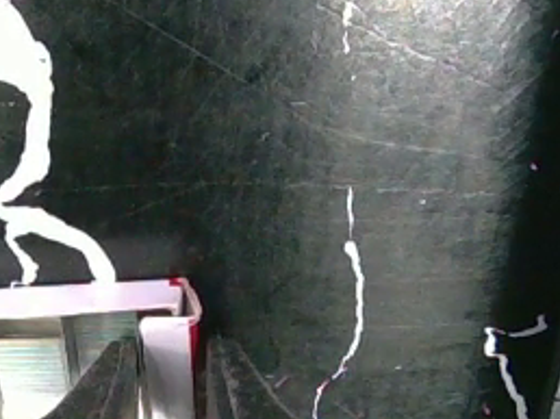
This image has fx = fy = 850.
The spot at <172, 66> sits 11.9 cm from the camera.
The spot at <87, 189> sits 12.9 cm from the camera.
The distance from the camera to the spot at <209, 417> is 13.6 cm.
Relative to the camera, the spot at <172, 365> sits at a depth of 13.4 cm.
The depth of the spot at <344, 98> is 12.4 cm.
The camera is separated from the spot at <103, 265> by 13.8 cm.
